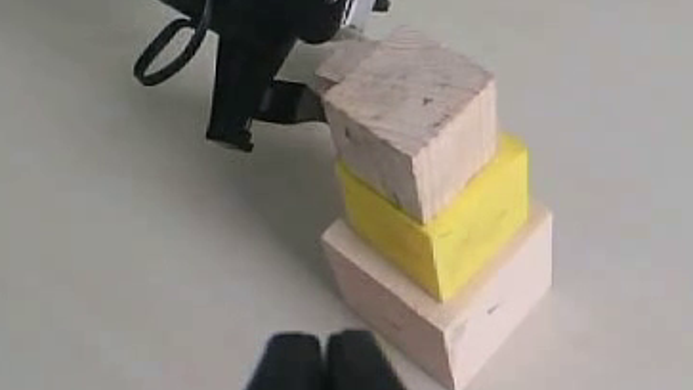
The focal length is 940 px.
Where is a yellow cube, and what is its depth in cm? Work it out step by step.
Position in the image: (443, 253)
Opposite edges: (364, 236), (527, 208)
Span in the image = sqrt((527 - 364)^2 + (236 - 208)^2) = 165 px
True span: about 7.7 cm
Distance from the camera = focal length * true span / span in the image = 940 * 7.7 / 165 = 43.9 cm
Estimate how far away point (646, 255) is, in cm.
51.7
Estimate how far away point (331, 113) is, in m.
0.382
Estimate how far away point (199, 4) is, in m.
0.459
